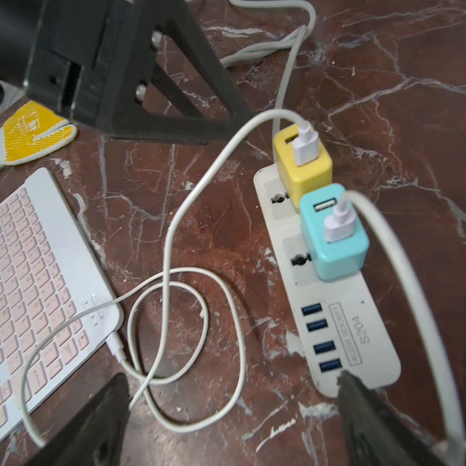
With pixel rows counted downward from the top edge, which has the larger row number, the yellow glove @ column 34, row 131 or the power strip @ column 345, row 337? The power strip
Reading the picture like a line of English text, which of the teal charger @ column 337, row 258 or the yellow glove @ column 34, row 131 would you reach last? The teal charger
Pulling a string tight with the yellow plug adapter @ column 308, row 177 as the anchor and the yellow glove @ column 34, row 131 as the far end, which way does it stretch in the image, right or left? Left
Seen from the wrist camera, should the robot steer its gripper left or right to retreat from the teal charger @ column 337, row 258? Left
